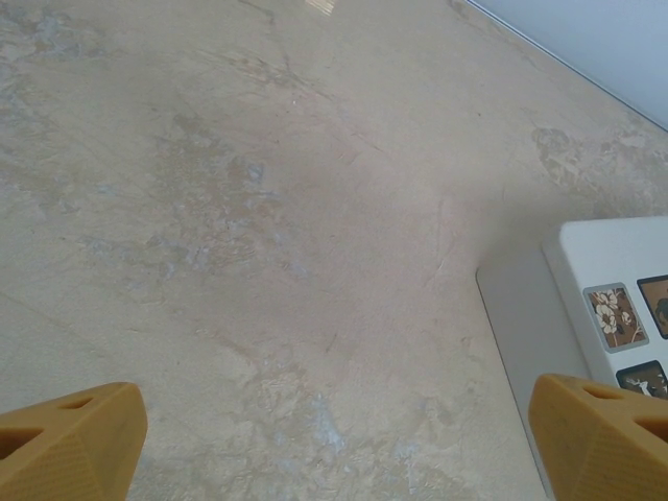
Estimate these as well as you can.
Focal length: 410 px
The depth of point (600, 215) is 16.3 inches.
Point (359, 115) is farther from the camera than point (159, 206) by 3.5 inches.
The z-distance from the camera to point (276, 90) is 12.8 inches.
From the camera, point (496, 113) is more distant than point (626, 435) by 13.8 inches.
The distance between the lens and point (140, 130) is 10.7 inches.
